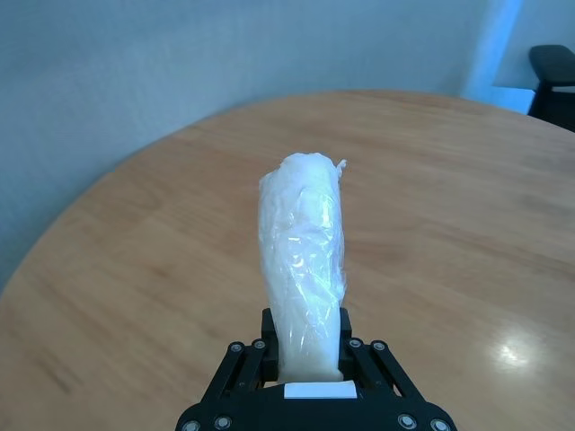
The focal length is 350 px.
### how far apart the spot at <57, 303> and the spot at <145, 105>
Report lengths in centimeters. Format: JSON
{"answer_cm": 25.9}

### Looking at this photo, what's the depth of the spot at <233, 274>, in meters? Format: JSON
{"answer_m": 0.293}

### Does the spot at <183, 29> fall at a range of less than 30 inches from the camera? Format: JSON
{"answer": true}

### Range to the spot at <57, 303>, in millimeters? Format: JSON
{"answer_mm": 292}

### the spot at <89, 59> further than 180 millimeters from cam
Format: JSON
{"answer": true}

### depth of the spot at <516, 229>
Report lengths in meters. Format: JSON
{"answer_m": 0.292}

